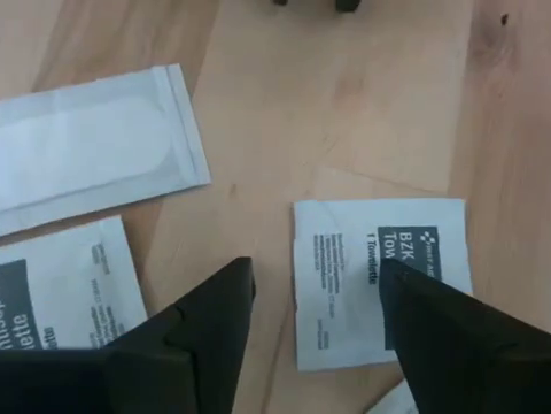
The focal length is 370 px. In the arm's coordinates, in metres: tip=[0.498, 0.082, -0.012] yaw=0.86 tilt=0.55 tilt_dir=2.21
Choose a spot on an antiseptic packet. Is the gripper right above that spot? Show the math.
Antiseptic packet: pixel (16, 300)
Spot straight below the gripper: (317, 271)
Gap right in the image ≈ -0.076 m
Gap up in the image ≈ -0.008 m
Image right, in the arm's axes = (cos(yaw), sin(yaw)) = (cos(0.86), sin(0.86)) = (0.652, 0.758)
Image up, in the arm's axes = (-sin(yaw), cos(yaw)) = (-0.758, 0.652)
Move = gap right × image right + gap up × image up = -0.076 × (0.652, 0.758) + (-0.008) × (-0.758, 0.652) = (-0.043, -0.063) m
New position = tip + move = (0.498, 0.082) + (-0.043, -0.063) = (0.455, 0.019) m
Length of the move = √((-0.043)² + (-0.063)²) = 0.076 m
Lined up (within 0.02 m)? 0.076 ≥ 0.02, so no
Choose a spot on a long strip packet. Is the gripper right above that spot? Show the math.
Long strip packet: pixel (39, 150)
Spot straight below the gripper: (317, 271)
Gap right in the image ≈ -0.077 m
Gap up in the image ≈ 0.031 m
Image right, in the arm's axes = (cos(yaw), sin(yaw)) = (cos(0.86), sin(0.86)) = (0.652, 0.758)
Image up, in the arm's axes = (-sin(yaw), cos(yaw)) = (-0.758, 0.652)
Move = gap right × image right + gap up × image up = -0.077 × (0.652, 0.758) + 0.031 × (-0.758, 0.652) = (-0.074, -0.038) m
New position = tip + move = (0.498, 0.082) + (-0.074, -0.038) = (0.424, 0.044) m
Length of the move = √((-0.074)² + (-0.038)²) = 0.083 m
Lined up (within 0.02 m)? 0.083 ≥ 0.02, so no
